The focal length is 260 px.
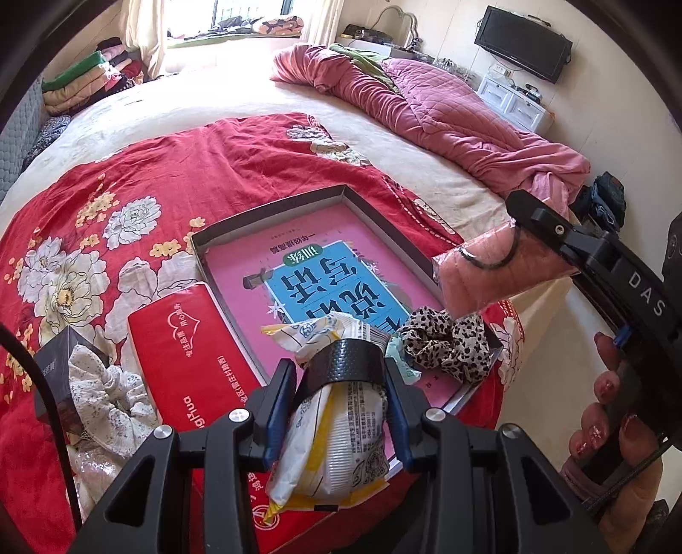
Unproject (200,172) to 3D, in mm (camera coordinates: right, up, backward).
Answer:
(-235, 215, -366)

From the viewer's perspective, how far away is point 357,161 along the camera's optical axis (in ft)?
1.521

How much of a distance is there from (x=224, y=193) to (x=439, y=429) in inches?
15.48

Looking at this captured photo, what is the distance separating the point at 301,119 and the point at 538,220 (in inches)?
24.09

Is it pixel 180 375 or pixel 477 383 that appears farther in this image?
pixel 477 383

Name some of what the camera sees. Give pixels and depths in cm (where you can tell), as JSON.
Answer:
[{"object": "red flowered blanket", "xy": [171, 171], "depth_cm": 36.0}, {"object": "flat box", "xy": [273, 213], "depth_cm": 31.4}, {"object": "spotted hair tie", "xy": [448, 341]}, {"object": "red tissue pack", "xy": [188, 350], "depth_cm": 14.2}, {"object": "thin pink pack", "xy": [490, 273], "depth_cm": 13.8}]

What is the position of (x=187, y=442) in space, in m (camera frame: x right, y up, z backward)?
(-0.049, -0.047, -0.065)

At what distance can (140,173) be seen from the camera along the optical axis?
1.146 ft

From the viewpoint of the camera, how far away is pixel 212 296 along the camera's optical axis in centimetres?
17.5

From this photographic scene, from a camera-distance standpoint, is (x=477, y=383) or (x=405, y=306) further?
(x=405, y=306)

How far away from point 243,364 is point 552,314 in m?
0.540

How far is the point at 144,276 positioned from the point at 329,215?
0.254 metres

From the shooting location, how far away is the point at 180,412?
120 mm

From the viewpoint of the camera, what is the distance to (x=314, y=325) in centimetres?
11.7

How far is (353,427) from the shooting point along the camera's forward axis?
0.277 ft

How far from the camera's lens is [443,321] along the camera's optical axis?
26.1cm

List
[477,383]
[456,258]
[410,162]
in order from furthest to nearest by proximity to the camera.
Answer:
1. [410,162]
2. [477,383]
3. [456,258]

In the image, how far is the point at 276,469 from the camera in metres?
0.078
